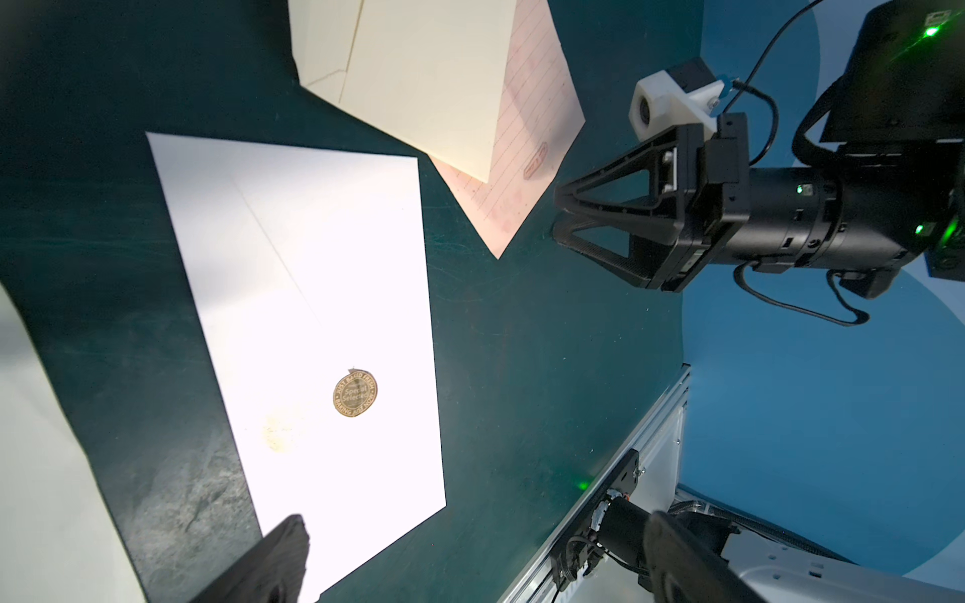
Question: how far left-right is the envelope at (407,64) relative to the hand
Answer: It comes to 3.4 cm left.

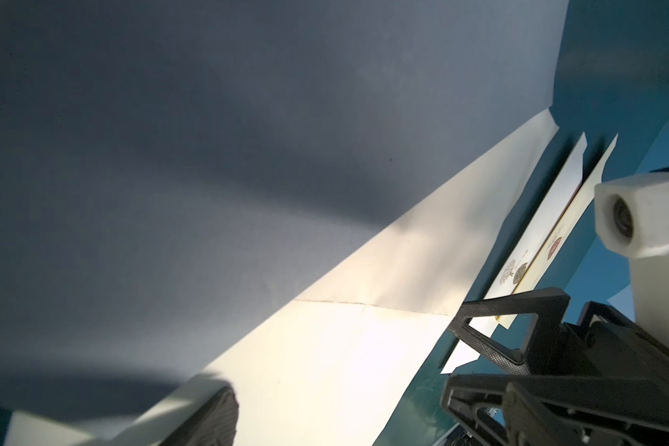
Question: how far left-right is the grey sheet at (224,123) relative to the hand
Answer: It comes to 3.2 cm left.

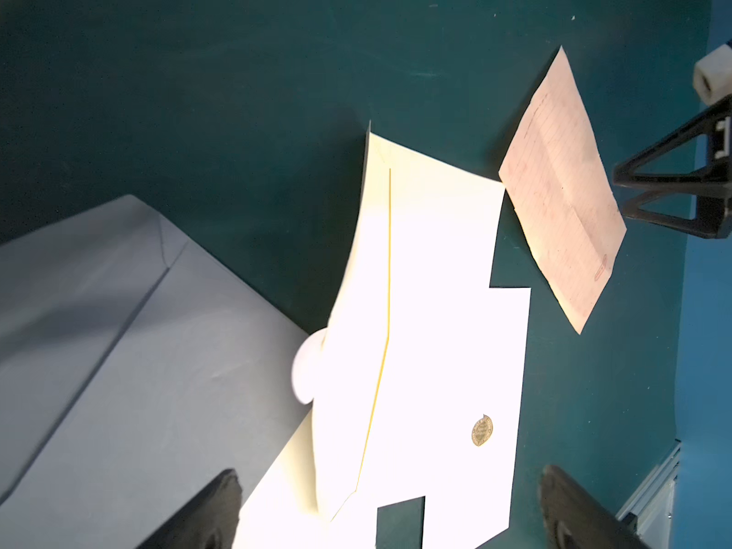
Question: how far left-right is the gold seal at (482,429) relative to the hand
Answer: It comes to 7.8 cm right.

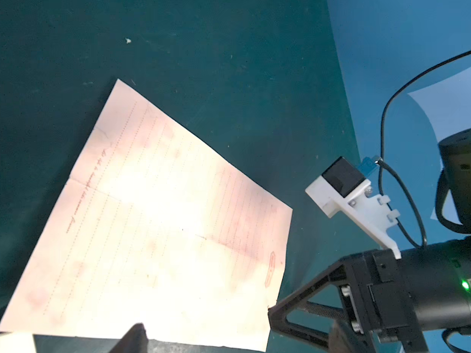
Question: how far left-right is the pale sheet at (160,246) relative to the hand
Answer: It comes to 5.4 cm left.

